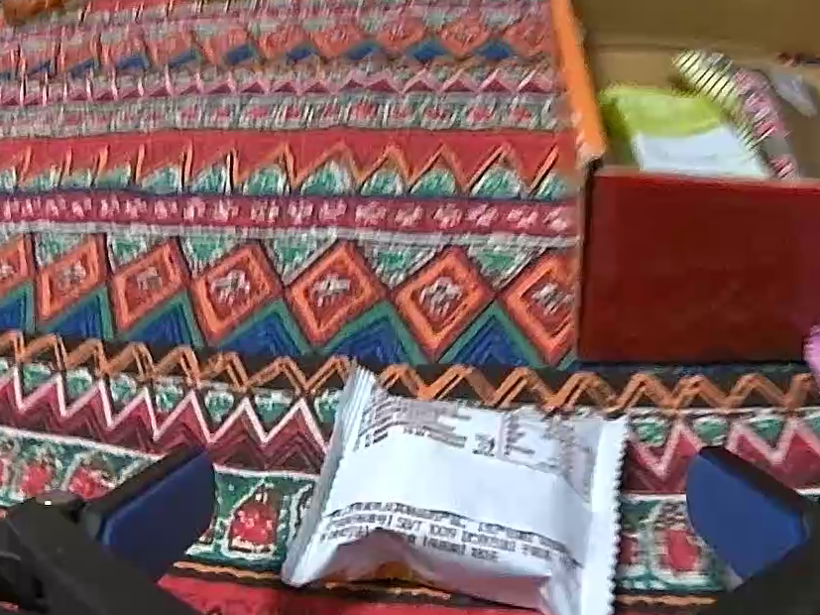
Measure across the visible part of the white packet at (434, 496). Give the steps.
True size ≈ 7.1 cm
Edge pixels: (320, 473), (619, 535)
Apparent size = √((619 − 320)² + (535 − 473)²) = 305 px
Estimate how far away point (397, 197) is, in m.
0.283
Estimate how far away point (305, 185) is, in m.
0.290
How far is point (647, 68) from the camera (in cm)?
35.7
